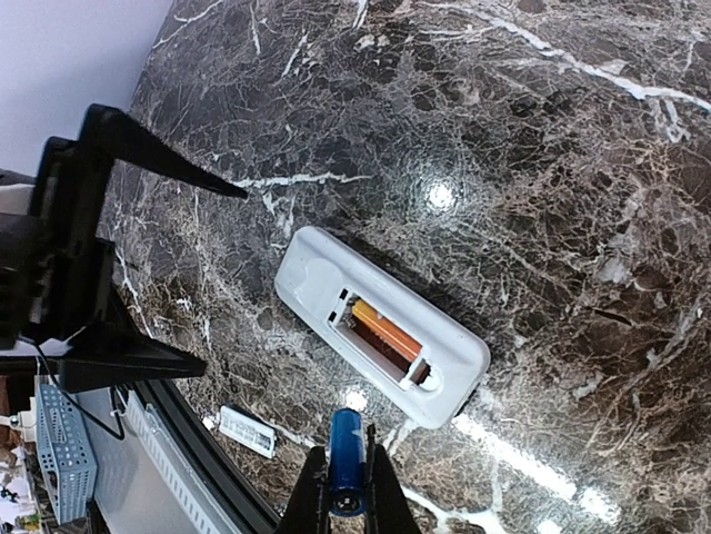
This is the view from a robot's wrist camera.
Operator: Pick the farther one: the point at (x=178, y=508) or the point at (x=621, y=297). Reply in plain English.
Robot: It would be the point at (x=178, y=508).
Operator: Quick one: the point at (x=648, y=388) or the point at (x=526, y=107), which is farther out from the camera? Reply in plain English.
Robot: the point at (x=526, y=107)
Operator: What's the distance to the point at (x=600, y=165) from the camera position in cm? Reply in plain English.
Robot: Approximately 13.7 cm.
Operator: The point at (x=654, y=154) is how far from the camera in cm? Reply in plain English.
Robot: Looks like 12.0 cm.
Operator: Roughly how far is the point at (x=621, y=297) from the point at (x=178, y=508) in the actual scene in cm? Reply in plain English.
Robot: Best guess: 43.5 cm.
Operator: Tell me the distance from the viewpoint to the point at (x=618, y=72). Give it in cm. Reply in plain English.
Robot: The camera is 12.9 cm from the point at (x=618, y=72).
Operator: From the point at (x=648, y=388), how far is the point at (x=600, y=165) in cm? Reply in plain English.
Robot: I'd say 9.7 cm.
